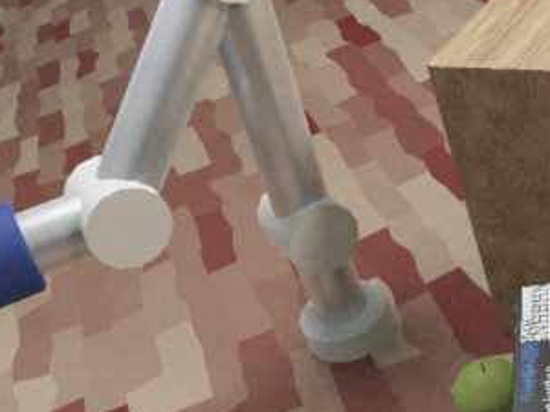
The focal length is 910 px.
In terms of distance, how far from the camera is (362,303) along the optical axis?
83.9cm

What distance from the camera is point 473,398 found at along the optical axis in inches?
27.01

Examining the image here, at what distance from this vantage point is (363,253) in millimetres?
976

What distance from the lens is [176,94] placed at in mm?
682

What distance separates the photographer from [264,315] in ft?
3.110

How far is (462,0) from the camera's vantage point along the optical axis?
1429 mm

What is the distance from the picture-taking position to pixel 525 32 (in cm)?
64.9

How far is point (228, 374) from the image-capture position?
0.892 m

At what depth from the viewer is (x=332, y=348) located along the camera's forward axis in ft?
2.733
